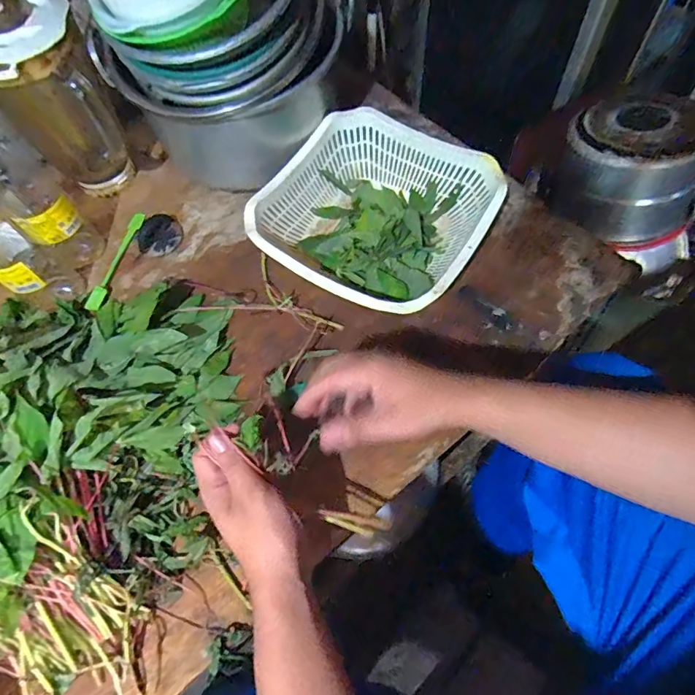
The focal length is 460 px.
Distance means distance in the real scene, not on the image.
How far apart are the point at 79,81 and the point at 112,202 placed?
7.85 inches

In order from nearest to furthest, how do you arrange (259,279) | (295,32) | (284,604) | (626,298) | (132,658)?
(284,604), (132,658), (295,32), (259,279), (626,298)

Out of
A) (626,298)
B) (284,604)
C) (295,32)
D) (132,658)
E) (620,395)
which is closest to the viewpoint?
(284,604)

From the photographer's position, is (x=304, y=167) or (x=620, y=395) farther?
(x=304, y=167)

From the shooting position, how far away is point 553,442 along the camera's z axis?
39.7cm

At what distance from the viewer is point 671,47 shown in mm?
1612

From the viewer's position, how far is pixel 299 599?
0.362m

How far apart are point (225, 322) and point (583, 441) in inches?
17.57

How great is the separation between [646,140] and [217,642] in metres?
0.958

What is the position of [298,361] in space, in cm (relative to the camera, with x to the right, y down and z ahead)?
(-6.3, 1.7, 59.1)

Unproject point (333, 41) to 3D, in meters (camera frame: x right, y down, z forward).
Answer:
(-0.020, -0.424, 0.632)

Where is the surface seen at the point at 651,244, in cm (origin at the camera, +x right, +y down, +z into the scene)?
(57.8, -19.5, 86.8)

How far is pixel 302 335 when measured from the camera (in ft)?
1.991

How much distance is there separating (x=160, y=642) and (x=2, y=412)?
278 millimetres

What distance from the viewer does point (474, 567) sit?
833 mm

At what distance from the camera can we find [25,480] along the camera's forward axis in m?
0.416

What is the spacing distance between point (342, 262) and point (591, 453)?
0.383 meters

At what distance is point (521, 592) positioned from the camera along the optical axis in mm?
792

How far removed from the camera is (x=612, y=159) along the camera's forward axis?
75.5 cm

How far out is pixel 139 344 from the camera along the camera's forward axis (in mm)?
549

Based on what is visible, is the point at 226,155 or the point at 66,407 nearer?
the point at 66,407

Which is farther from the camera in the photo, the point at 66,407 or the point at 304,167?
the point at 304,167

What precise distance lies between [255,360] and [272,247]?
0.487ft
